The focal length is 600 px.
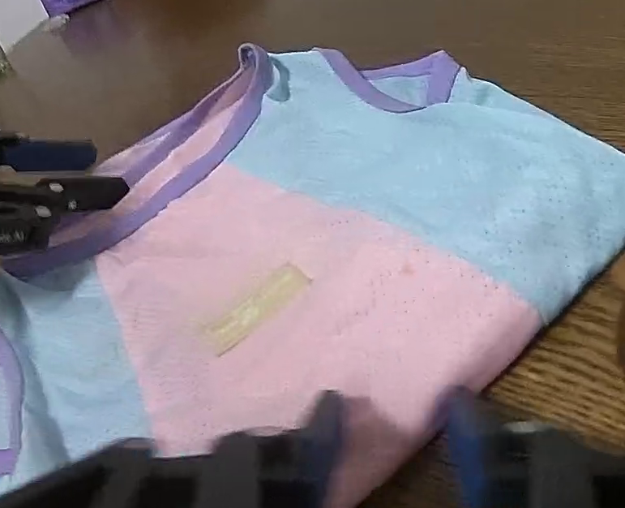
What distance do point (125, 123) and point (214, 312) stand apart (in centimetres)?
25.4

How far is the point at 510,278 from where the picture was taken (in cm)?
18.3

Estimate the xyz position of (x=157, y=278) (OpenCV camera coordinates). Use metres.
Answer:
(-0.069, 0.011, 0.260)

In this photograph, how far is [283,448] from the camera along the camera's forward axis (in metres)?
0.10

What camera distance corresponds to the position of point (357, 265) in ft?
0.69

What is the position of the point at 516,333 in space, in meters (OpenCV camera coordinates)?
(0.060, 0.024, 0.170)

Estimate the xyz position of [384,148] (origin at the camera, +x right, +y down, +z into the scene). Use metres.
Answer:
(0.031, -0.046, 0.258)

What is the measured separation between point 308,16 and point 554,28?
0.651ft

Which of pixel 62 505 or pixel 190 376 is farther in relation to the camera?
pixel 190 376

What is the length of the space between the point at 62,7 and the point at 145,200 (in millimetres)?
732

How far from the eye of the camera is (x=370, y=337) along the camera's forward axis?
180 millimetres

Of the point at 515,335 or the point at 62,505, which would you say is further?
the point at 515,335

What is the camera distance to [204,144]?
1.026 feet

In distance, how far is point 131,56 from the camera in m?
0.54

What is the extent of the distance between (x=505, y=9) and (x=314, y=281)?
230 millimetres

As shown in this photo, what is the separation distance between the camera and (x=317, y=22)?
41.3 centimetres

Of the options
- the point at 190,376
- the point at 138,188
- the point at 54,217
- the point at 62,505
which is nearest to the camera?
the point at 62,505

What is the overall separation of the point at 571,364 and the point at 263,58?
0.25 metres

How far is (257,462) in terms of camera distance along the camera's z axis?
8.7 cm

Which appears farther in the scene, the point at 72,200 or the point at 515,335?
the point at 72,200

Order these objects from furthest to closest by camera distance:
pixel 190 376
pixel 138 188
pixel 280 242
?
pixel 138 188 > pixel 280 242 > pixel 190 376

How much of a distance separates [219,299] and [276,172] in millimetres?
78

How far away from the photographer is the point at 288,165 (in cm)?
27.8
